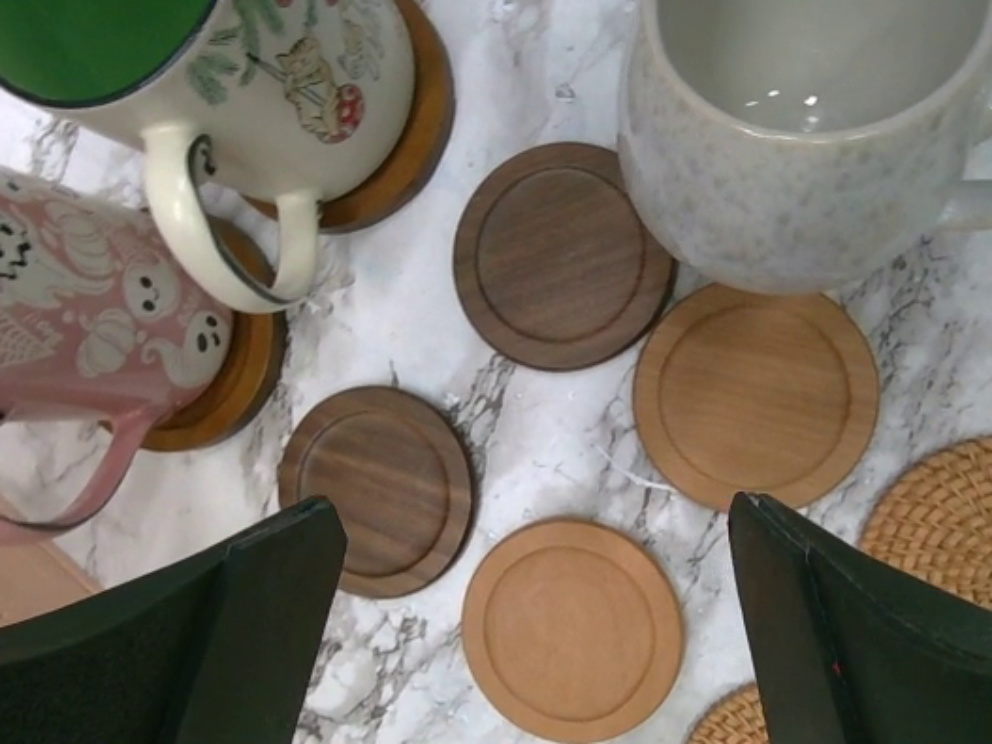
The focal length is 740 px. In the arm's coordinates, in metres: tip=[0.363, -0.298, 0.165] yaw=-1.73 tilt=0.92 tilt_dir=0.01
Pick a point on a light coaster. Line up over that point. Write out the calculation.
Light coaster: pixel (761, 400)
Where the gripper would land: (630, 474)
Error right in the image: about 0.051 m
Error up in the image: about 0.028 m
Image right, in the arm's axes = (cos(yaw), sin(yaw)) = (cos(-1.73), sin(-1.73)) = (-0.159, -0.987)
Image up, in the arm's axes = (-sin(yaw), cos(yaw)) = (0.987, -0.159)
Move = error right * image right + error up * image up = 0.051 * (-0.159, -0.987) + 0.028 * (0.987, -0.159) = (0.020, -0.055) m
Target = tip + move = (0.363, -0.298) + (0.020, -0.055) = (0.383, -0.353) m
Distance to move = sqrt(0.020^2 + (-0.055)^2) = 0.059 m
Lined up already (within 0.02 m)? 0.059 >= 0.02, so no
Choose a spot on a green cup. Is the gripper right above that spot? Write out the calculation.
Green cup: pixel (189, 34)
Where the gripper would land: (630, 474)
Error right in the image: about -0.098 m
Error up in the image: about 0.121 m
Image right, in the arm's axes = (cos(yaw), sin(yaw)) = (cos(-1.73), sin(-1.73)) = (-0.159, -0.987)
Image up, in the arm's axes = (-sin(yaw), cos(yaw)) = (0.987, -0.159)
Move = error right * image right + error up * image up = -0.098 * (-0.159, -0.987) + 0.121 * (0.987, -0.159) = (0.135, 0.077) m
Target = tip + move = (0.363, -0.298) + (0.135, 0.077) = (0.498, -0.221) m
Distance to move = sqrt(0.135^2 + 0.077^2) = 0.155 m
Lined up (within 0.02 m)? 0.155 >= 0.02, so no
